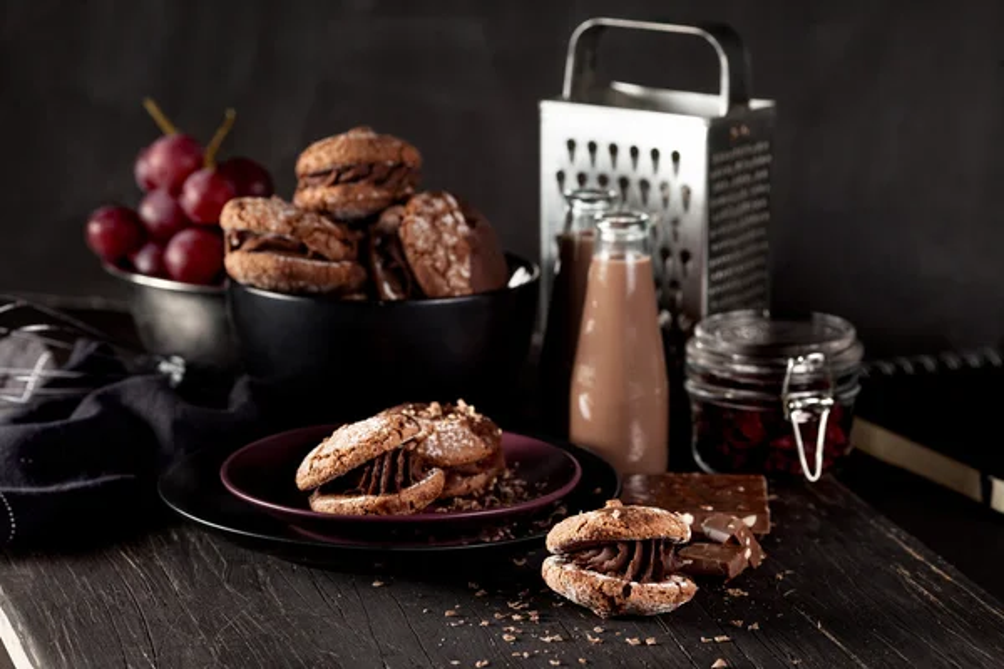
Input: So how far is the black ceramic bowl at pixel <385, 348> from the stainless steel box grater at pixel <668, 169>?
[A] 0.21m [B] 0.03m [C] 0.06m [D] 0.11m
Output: A
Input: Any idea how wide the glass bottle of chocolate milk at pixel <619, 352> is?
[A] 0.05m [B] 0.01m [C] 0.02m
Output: A
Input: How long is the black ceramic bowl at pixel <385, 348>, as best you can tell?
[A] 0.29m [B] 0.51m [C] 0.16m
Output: C
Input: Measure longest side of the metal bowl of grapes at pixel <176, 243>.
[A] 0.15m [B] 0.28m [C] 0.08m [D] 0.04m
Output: A
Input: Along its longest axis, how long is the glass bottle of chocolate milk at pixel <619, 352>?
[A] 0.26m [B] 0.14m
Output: B
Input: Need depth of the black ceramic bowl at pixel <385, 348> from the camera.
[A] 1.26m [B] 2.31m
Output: A
